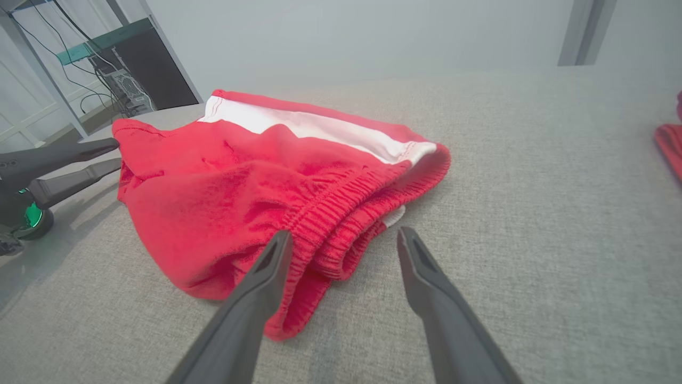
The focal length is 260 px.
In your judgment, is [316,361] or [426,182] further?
[426,182]

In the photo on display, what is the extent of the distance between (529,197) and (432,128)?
95mm

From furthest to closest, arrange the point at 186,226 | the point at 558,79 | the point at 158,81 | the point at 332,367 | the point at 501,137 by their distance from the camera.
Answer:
1. the point at 158,81
2. the point at 558,79
3. the point at 501,137
4. the point at 186,226
5. the point at 332,367

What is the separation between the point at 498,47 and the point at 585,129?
403mm

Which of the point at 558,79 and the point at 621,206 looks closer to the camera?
the point at 621,206

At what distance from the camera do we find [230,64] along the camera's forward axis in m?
0.682

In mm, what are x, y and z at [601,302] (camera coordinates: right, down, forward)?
(107, 45, 101)

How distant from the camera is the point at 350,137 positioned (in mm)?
175

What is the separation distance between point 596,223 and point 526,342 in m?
0.073

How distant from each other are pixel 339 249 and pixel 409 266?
35 mm

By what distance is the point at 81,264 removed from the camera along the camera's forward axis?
0.209 m

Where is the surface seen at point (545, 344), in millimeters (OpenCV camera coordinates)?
(79, 59, 96)

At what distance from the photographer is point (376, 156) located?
16.2cm

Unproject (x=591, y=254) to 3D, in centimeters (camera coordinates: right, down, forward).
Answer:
(11.5, 2.9, 11.4)

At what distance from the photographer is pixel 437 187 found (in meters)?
0.165

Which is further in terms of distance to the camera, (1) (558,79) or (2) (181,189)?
(1) (558,79)

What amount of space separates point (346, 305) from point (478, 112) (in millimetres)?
193

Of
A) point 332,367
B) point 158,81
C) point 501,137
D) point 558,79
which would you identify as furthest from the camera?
point 158,81

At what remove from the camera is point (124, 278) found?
0.182m

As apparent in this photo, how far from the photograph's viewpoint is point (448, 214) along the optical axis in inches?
5.84

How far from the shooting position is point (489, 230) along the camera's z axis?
135 mm

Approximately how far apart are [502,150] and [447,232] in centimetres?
8.3

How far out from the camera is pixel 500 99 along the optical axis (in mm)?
232
